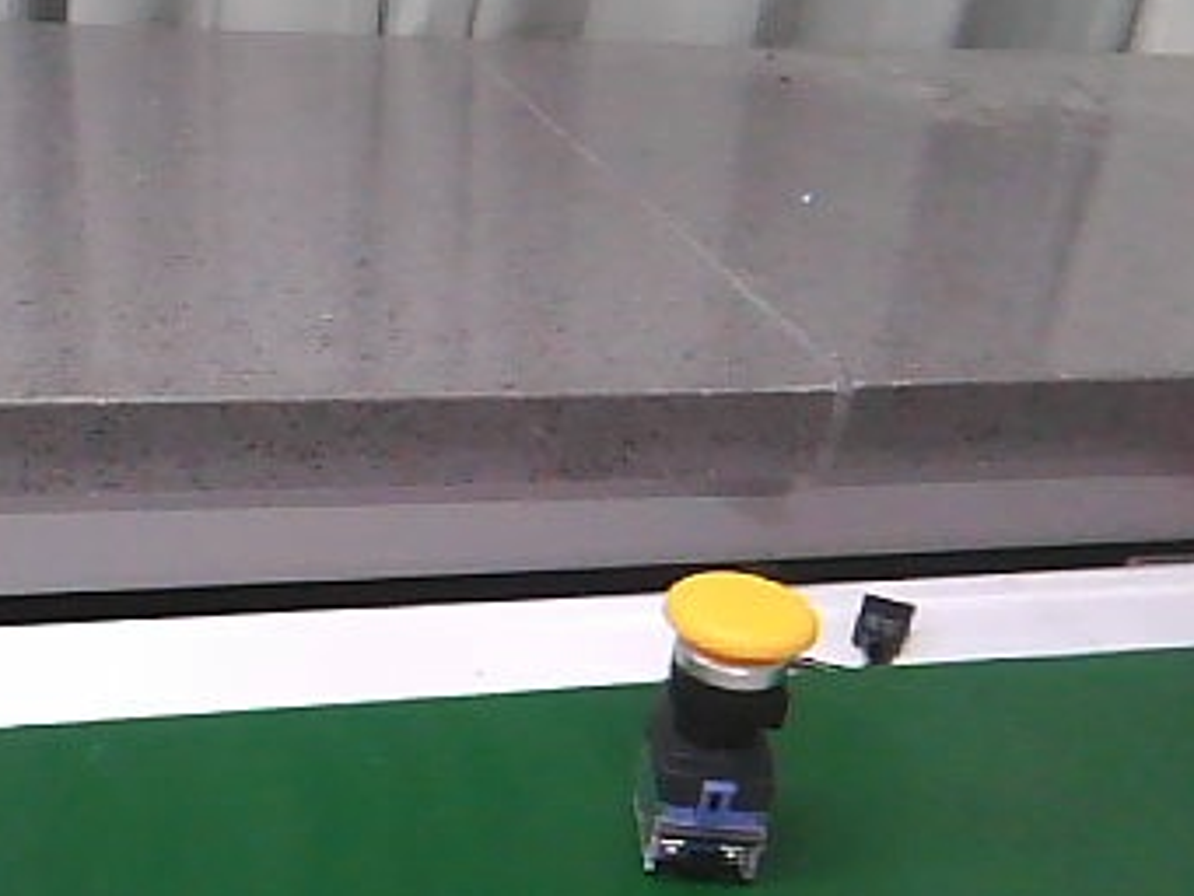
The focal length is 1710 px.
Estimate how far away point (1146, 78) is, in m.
1.27
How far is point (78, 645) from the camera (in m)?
0.66
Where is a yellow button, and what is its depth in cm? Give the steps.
Position in the image: (730, 617)
Opposite edges: (670, 617), (817, 617)
Apparent span = 817 - 670 = 147 px
Physical span ≈ 3.7 cm
Distance = focal length · physical span / apparent span = 1710 · 3.7 / 147 = 43.0 cm
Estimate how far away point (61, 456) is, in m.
0.63
